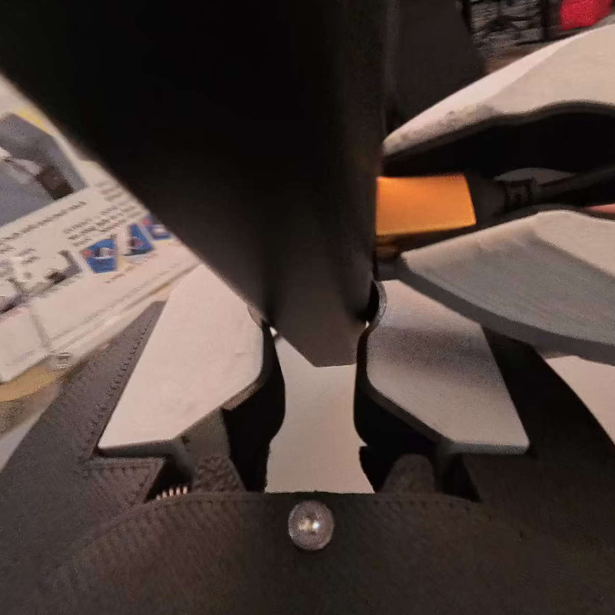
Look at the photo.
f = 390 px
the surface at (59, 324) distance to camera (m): 0.35
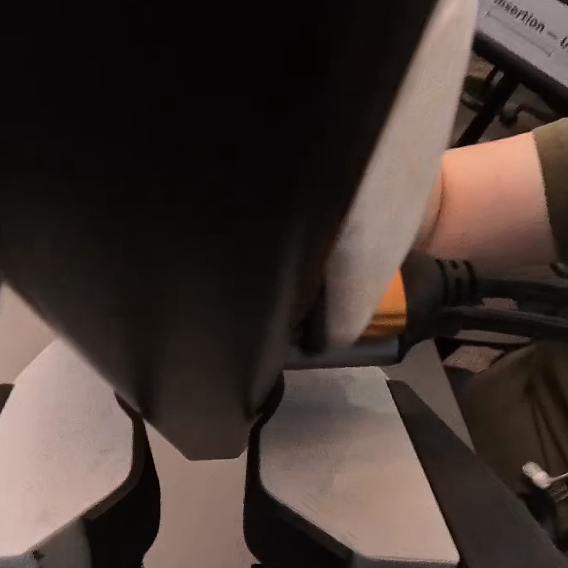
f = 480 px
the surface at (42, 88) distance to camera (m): 0.03
